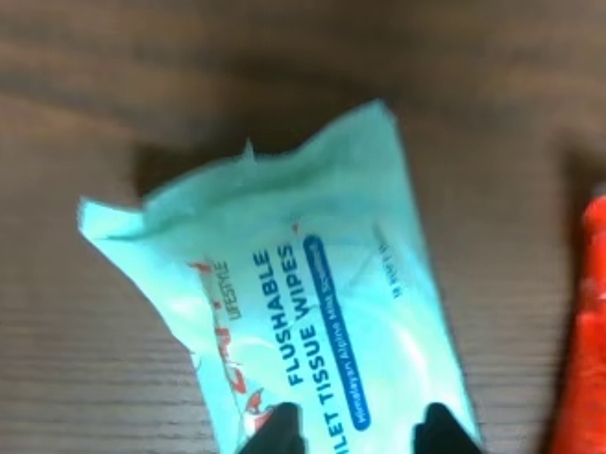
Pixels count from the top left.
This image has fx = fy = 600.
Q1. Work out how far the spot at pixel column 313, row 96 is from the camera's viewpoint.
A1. 172 millimeters

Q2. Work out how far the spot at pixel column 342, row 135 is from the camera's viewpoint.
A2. 168 millimeters

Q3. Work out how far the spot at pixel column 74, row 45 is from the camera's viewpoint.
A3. 174 millimeters

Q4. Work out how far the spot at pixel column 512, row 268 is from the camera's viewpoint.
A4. 172 millimeters

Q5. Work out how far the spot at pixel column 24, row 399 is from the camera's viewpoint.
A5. 178 millimeters

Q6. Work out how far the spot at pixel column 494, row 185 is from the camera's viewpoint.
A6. 171 millimeters

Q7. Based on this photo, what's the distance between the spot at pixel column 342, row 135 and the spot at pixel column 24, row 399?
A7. 118 millimeters

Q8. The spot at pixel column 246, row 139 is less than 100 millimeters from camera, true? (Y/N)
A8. N

